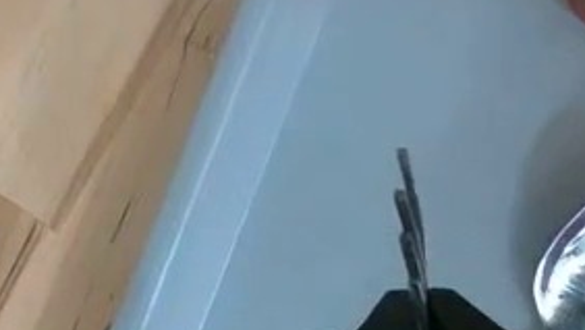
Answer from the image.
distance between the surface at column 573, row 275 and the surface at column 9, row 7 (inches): 8.0
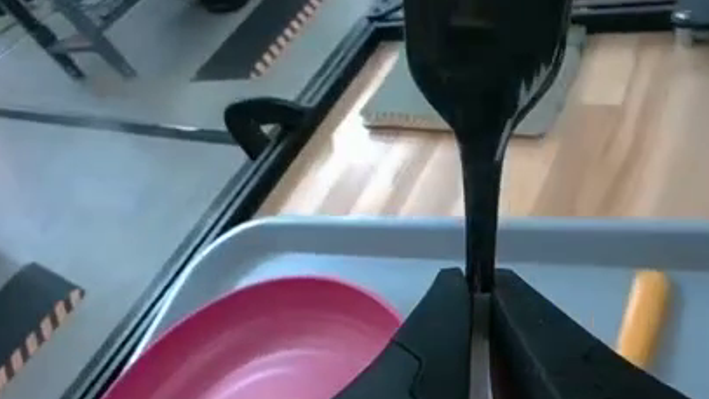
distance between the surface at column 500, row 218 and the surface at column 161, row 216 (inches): 88.1
